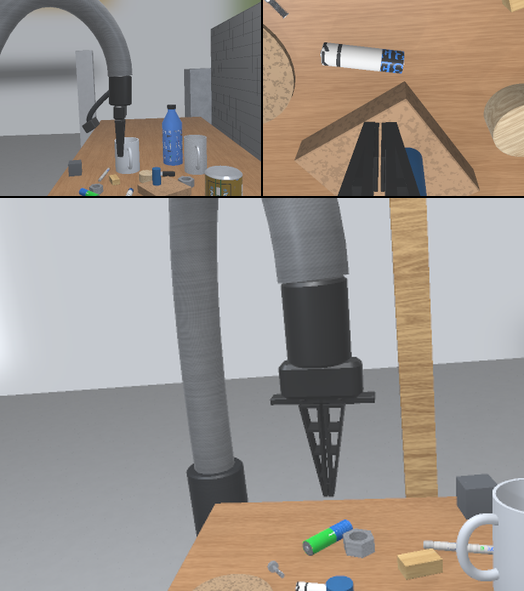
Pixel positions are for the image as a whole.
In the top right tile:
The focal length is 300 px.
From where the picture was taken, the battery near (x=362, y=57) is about 7 in away.
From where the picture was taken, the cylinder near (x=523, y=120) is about 8 in away.
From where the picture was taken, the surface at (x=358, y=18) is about 7 in away.
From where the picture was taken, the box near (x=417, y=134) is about 8 in away.
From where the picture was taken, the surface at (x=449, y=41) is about 7 in away.
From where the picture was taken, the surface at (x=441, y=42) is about 7 in away.
